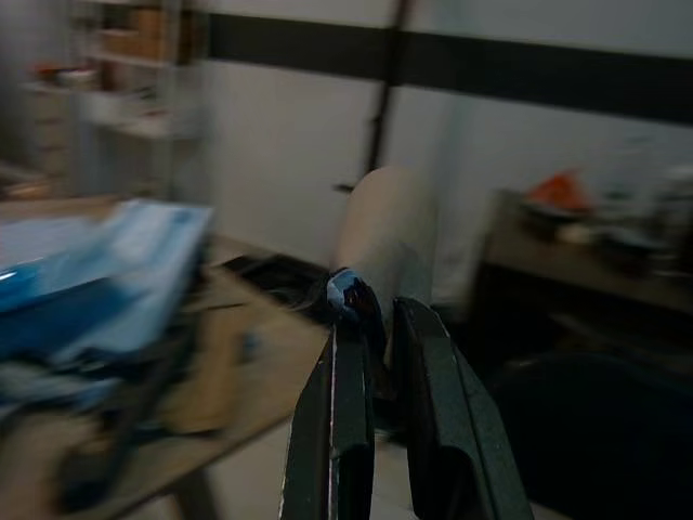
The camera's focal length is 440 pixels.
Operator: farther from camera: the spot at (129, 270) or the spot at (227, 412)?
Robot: spot at (129, 270)
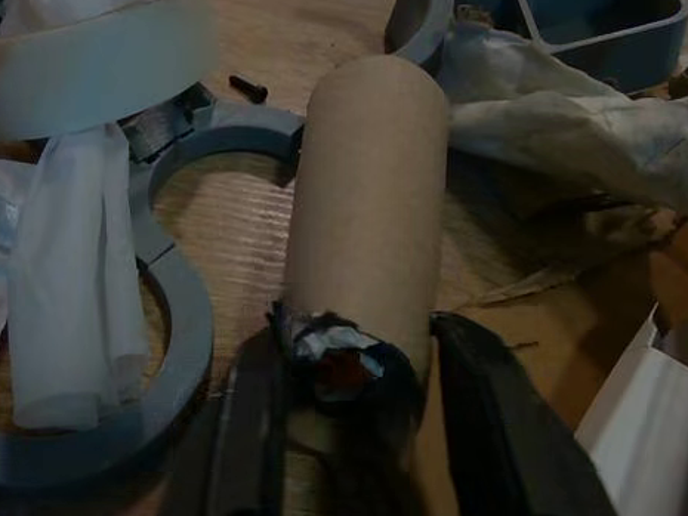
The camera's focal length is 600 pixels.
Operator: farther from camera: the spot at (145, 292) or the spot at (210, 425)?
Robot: spot at (145, 292)
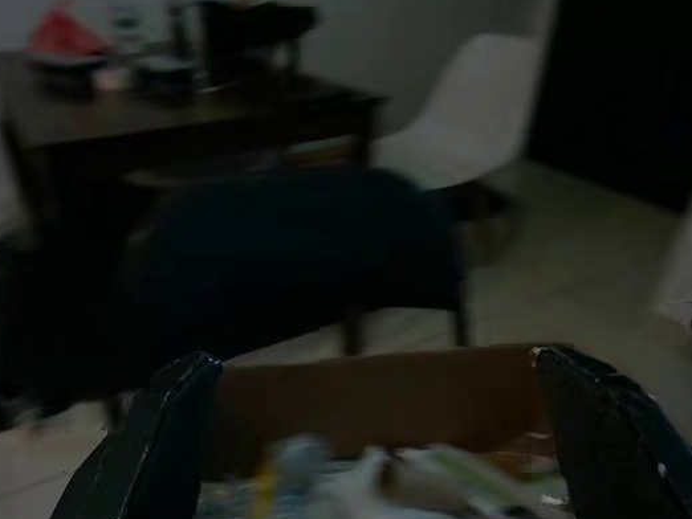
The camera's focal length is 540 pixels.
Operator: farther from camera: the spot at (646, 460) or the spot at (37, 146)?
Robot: spot at (37, 146)
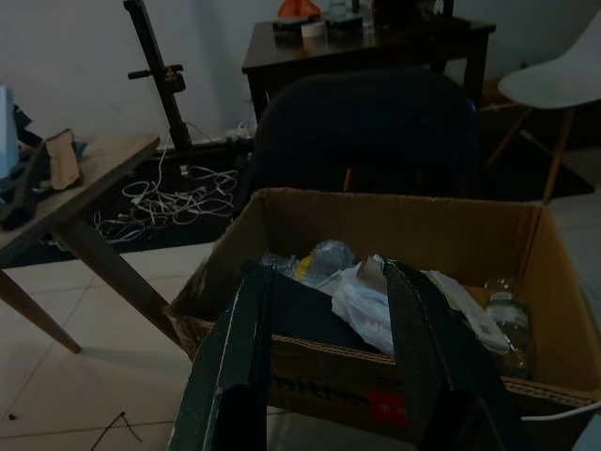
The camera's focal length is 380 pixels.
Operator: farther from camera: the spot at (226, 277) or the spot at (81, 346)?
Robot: spot at (81, 346)
